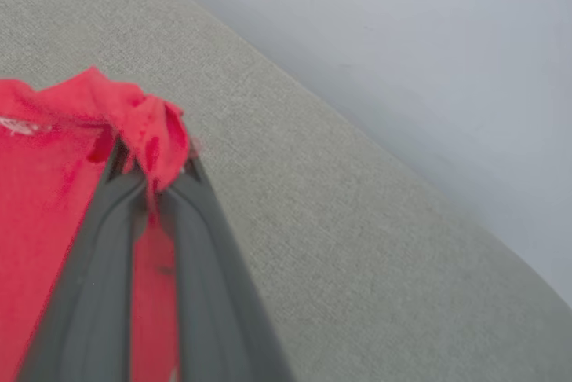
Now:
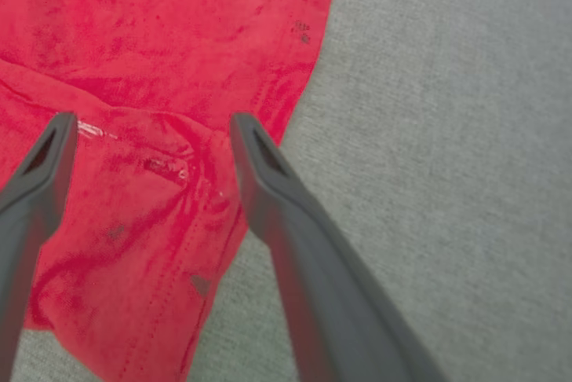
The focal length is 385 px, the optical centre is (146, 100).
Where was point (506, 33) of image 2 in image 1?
[373, 368]
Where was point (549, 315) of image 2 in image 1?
out of view
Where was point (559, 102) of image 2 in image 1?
out of view
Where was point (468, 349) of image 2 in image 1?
out of view
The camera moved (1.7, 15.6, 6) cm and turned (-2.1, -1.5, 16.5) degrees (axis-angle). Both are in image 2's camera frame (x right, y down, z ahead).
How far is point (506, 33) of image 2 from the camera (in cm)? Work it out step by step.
In image 1: (373, 368)
Lens distortion: too large to triangulate
Depth by eye ≈ 19.5 cm
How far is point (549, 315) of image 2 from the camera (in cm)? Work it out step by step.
In image 1: out of view, so can't triangulate
Depth by eye ≈ 14.3 cm
